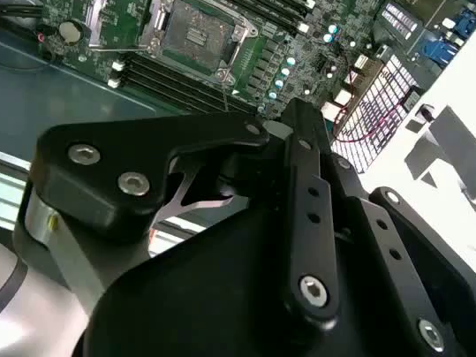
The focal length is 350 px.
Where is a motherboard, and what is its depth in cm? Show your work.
Location: (194, 21)
Endpoints: (42, 25), (372, 25)
Size in the image = 372 - 42 = 330 px
True size: about 31.9 cm
Distance from the camera = focal length * true size / size in the image = 350 * 31.9 / 330 = 33.8 cm
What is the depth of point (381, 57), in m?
0.318
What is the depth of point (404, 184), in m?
0.449
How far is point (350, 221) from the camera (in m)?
0.097
